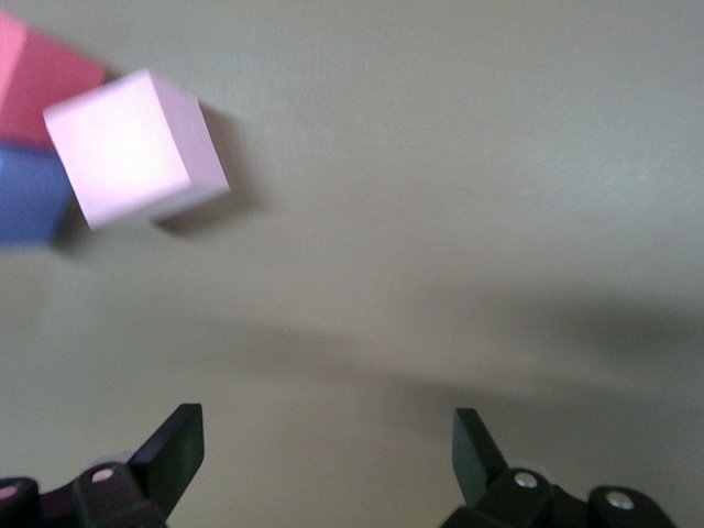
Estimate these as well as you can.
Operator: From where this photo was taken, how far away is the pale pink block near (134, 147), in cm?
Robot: about 22cm
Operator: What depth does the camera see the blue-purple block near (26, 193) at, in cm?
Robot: about 26cm
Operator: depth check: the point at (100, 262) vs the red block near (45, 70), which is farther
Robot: the point at (100, 262)
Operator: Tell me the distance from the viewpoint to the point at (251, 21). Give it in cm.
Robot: about 26cm
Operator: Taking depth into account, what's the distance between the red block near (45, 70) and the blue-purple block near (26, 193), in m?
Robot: about 0.07m
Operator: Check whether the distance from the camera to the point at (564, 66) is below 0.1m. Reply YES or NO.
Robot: NO
